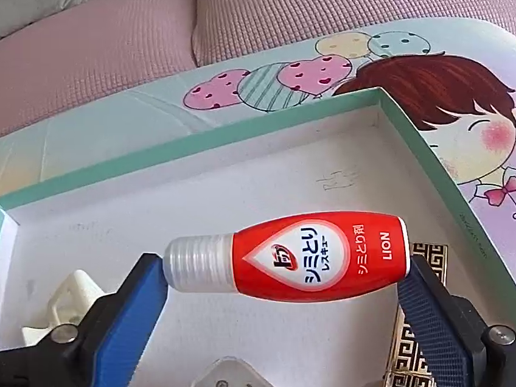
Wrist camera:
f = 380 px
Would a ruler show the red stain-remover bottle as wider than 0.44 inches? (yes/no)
Yes
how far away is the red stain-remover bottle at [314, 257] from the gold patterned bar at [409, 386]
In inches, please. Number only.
3
